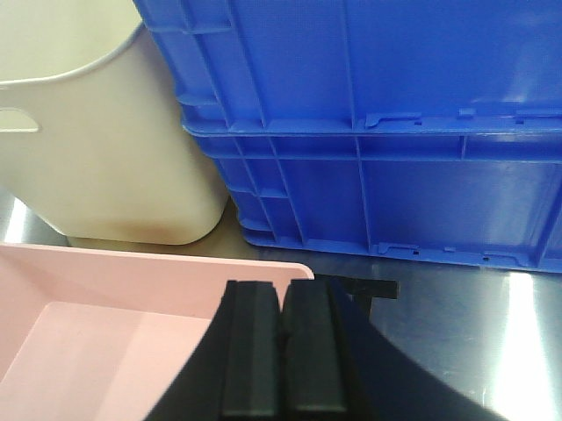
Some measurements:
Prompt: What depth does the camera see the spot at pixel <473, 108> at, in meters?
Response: Approximately 0.271 meters.

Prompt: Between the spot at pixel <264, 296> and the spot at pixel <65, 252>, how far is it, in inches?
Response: ~12.9 inches

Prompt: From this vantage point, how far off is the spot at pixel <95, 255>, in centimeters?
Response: It's 36.3 centimeters away.

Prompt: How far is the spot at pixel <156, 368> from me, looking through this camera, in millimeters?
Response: Looks like 388 millimeters.

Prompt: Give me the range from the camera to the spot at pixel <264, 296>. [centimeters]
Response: 10.0 centimeters.

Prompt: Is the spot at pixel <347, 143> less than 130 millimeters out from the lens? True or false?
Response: false

